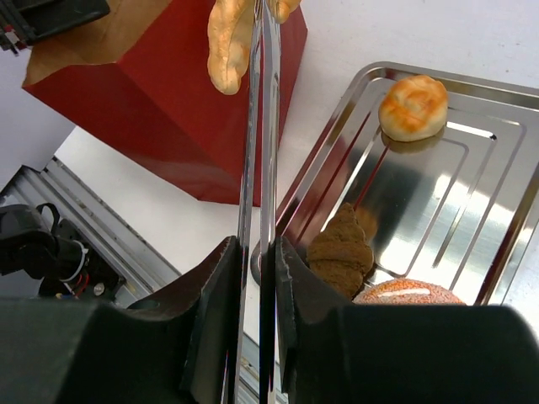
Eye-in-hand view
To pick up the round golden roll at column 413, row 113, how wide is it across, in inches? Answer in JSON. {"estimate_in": 2.9}
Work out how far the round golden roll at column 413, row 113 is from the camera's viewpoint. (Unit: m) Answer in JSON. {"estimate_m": 0.379}
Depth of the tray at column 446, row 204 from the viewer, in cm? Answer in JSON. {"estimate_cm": 37.1}
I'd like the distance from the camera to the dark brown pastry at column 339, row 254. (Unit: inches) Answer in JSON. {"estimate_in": 13.4}
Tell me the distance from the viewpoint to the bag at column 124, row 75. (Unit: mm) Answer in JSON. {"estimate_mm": 242}
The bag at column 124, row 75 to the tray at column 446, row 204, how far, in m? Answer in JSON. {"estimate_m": 0.347}
